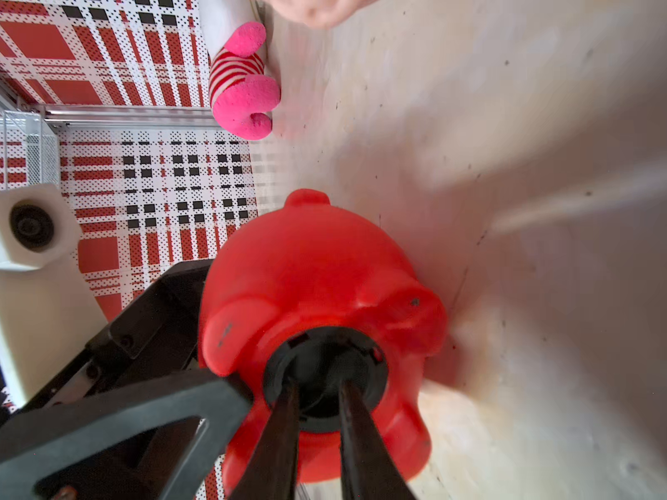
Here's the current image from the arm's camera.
(1) Distance of pixel (442,126) from the lens, in inches? Just the number.
Solution: 4.4
(2) Does pixel (27,125) appear closer to the camera than pixel (462,464) in this picture?
Solution: no
(3) how far away is pixel (295,384) from the camera in this shot
(Unit: inches) Just the number.
Solution: 3.8
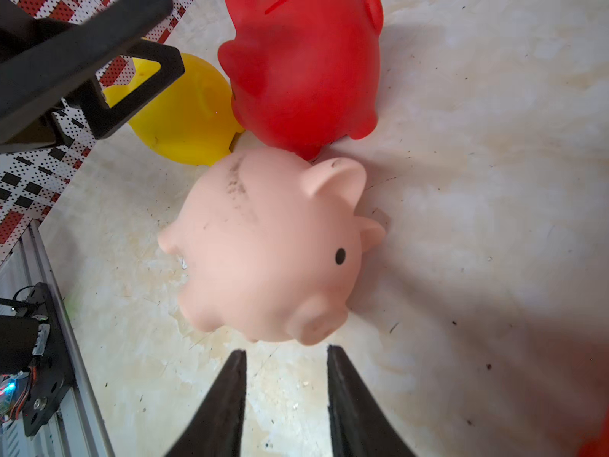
(4) Distance of pixel (264,413) from the lens, in inches? Just the number.
Solution: 7.0
(5) Does pixel (531,198) appear closer to the camera than pixel (455,69) in this picture?
Solution: yes
(6) how far away is pixel (128,117) from the camera in this shot
(Unit: inches) Just the number.
Solution: 6.7
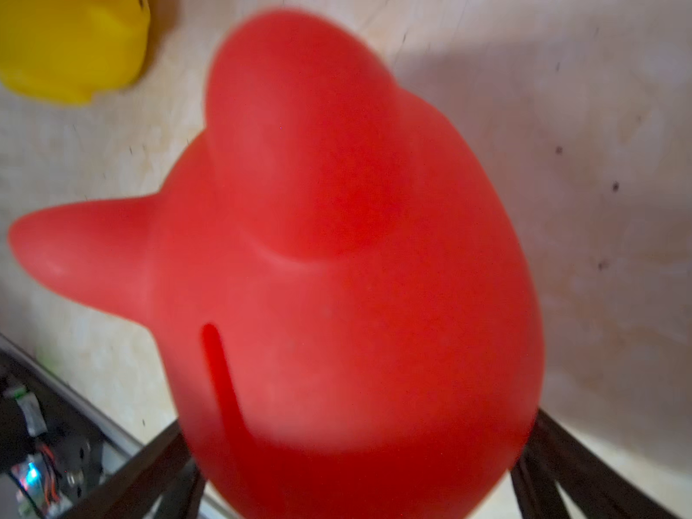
(7) Distance of pixel (64,24) from the lens, in inches? Just the number.
Solution: 6.2
(8) Does pixel (666,288) appear closer to the camera than pixel (445,43) in this picture?
Solution: yes
(9) how far away is pixel (76,457) from the camera in this shot
(Unit: inches) Just the number.
Solution: 10.4
